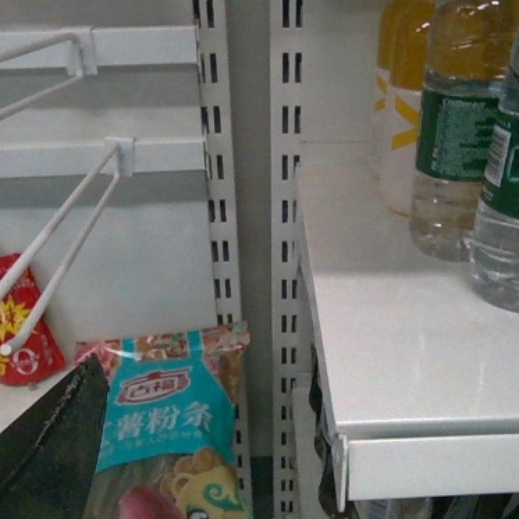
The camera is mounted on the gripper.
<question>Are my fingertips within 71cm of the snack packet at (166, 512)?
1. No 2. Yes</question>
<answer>2. Yes</answer>
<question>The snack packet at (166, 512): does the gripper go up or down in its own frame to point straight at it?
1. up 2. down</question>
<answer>2. down</answer>
